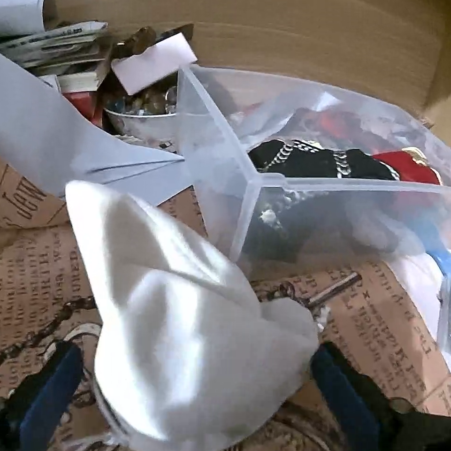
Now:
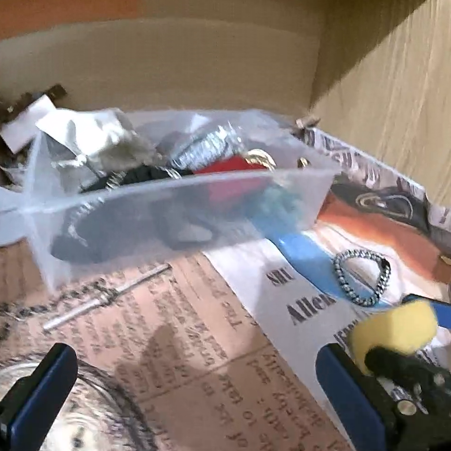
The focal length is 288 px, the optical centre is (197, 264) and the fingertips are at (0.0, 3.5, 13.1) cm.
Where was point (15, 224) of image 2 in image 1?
[135, 187]
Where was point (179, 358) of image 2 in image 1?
[387, 390]
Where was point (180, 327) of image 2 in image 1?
[382, 353]
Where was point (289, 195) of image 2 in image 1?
out of view
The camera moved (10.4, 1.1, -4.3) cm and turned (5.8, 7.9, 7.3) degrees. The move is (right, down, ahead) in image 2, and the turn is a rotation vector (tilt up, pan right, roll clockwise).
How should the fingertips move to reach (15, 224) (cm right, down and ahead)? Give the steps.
Same point in image 1: (135, 187)
Lens distortion: too large to triangulate
Depth by eye: about 24.4 cm
Right of the camera: about -18.1 cm
Down from the camera: about -4.0 cm
From the fingertips = (right, down, depth) - fingertips = (-18.1, -4.0, 24.4) - (0.0, 3.5, 13.1) = (-18.1, -7.5, 11.3) cm
If I closed now, would that point be between the fingertips? no
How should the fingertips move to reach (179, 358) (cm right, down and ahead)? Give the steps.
Same point in image 1: (387, 390)
Lens distortion: too large to triangulate
Depth by eye: about 16.7 cm
Right of the camera: about -1.0 cm
Down from the camera: about 5.7 cm
From the fingertips = (right, down, depth) - fingertips = (-1.0, 5.7, 16.7) - (0.0, 3.5, 13.1) = (-1.0, 2.2, 3.6) cm
If I closed now, would that point be between the fingertips? no
